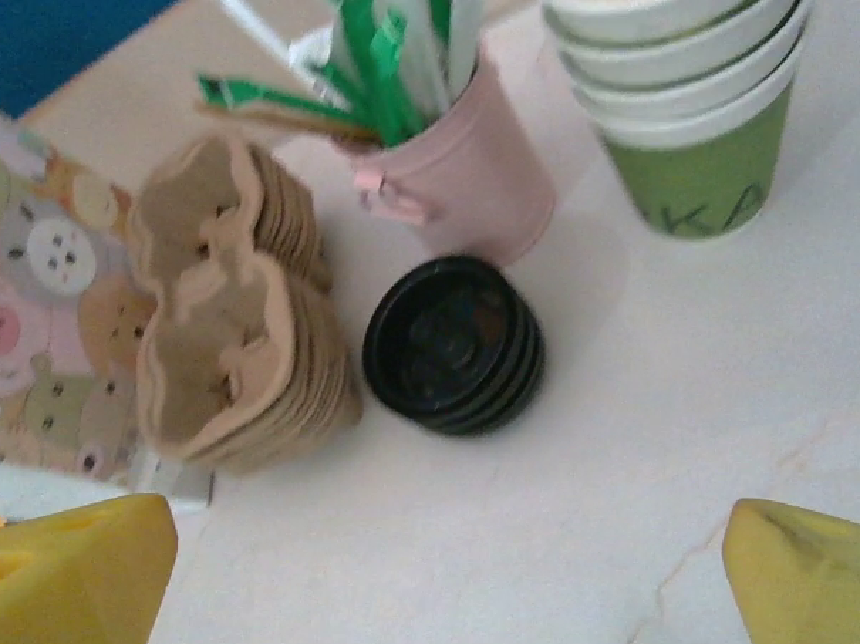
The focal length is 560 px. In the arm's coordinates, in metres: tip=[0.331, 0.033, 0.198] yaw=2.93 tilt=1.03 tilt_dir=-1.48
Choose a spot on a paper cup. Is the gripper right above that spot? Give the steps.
Paper cup: at (690, 57)
Going straight down, the gripper lands at: (639, 582)
Offset right in the picture ≈ 0.061 m
Offset up in the picture ≈ 0.148 m
Picture right, in the arm's axes = (cos(yaw), sin(yaw)) = (cos(2.93), sin(2.93)) = (-0.978, 0.210)
Picture up, in the arm's axes = (-sin(yaw), cos(yaw)) = (-0.210, -0.978)
Move = offset right * picture right + offset up * picture up = 0.061 * (-0.978, 0.210) + 0.148 * (-0.210, -0.978) = (-0.091, -0.132) m
New position = tip + move = (0.331, 0.033) + (-0.091, -0.132) = (0.240, -0.099) m
Distance to move = sqrt((-0.091)^2 + (-0.132)^2) = 0.160 m
Lined up (within 0.02 m)? 0.160 >= 0.02, so no
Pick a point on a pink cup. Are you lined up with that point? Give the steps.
Pink cup: at (471, 185)
Going straight down, the gripper lands at: (639, 582)
Offset right in the picture ≈ -0.043 m
Offset up in the picture ≈ 0.182 m
Picture right, in the arm's axes = (cos(yaw), sin(yaw)) = (cos(2.93), sin(2.93)) = (-0.978, 0.210)
Picture up, in the arm's axes = (-sin(yaw), cos(yaw)) = (-0.210, -0.978)
Move = offset right * picture right + offset up * picture up = -0.043 * (-0.978, 0.210) + 0.182 * (-0.210, -0.978) = (0.004, -0.187) m
New position = tip + move = (0.331, 0.033) + (0.004, -0.187) = (0.335, -0.154) m
Distance to move = sqrt(0.004^2 + (-0.187)^2) = 0.187 m
Lined up (within 0.02 m)? 0.187 >= 0.02, so no
